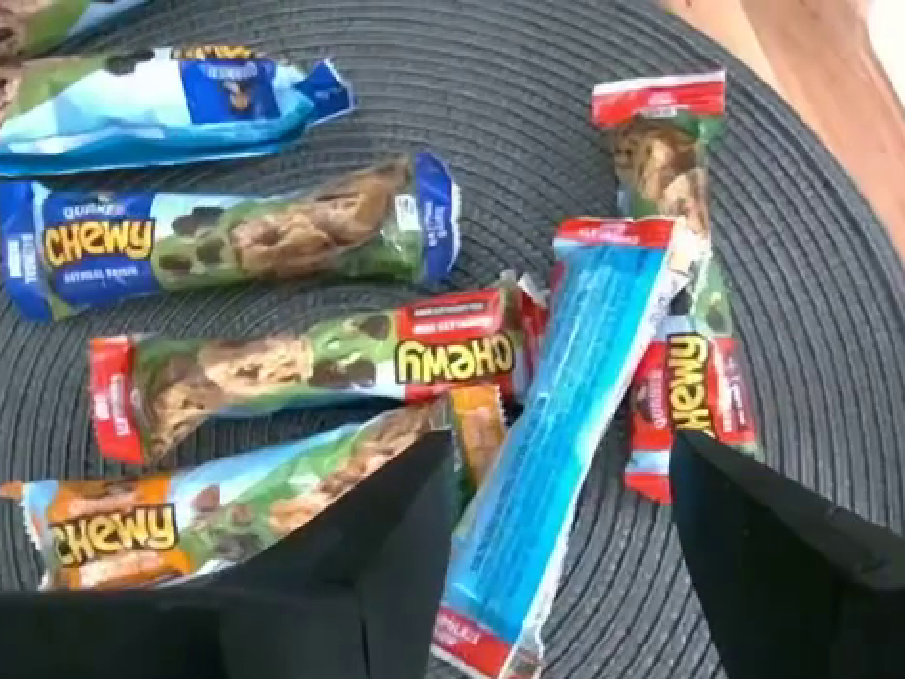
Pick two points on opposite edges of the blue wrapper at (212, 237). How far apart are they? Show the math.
Actual size: about 13.7 cm
Endpoints: (3, 252), (456, 221)
Size in the image = sqrt((456 - 3)^2 + (252 - 221)^2) = 454 px
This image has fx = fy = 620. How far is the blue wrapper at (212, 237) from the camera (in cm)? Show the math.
Distance = focal length * actual size / size in the image = 620 * 13.7 / 454 = 18.7 cm
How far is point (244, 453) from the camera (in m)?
0.17
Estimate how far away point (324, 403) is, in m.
0.17
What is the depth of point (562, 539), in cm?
16.1
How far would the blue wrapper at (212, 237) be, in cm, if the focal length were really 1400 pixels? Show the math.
Distance = focal length * actual size / size in the image = 1400 * 13.7 / 454 = 42.2 cm
